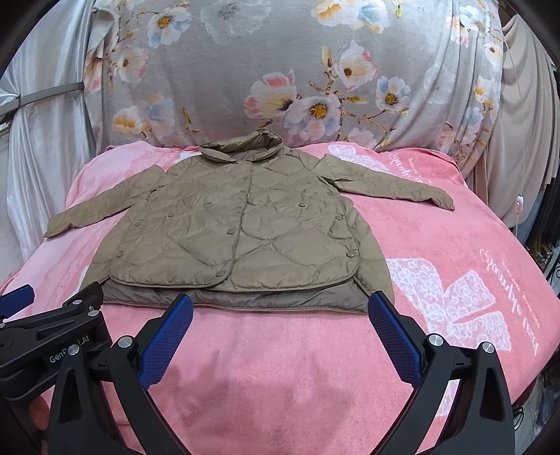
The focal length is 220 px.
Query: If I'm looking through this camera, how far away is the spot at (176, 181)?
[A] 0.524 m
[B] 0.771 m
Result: A
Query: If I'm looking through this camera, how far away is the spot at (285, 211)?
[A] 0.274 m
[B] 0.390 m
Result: B
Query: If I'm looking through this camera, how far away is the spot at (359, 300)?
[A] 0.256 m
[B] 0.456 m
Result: A
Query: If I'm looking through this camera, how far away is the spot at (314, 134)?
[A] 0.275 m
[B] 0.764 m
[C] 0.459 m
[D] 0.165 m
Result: B
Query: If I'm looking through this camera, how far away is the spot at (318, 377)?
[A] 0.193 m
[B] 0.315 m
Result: A
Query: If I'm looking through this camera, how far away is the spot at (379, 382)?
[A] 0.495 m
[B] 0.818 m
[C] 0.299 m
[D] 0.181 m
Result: D
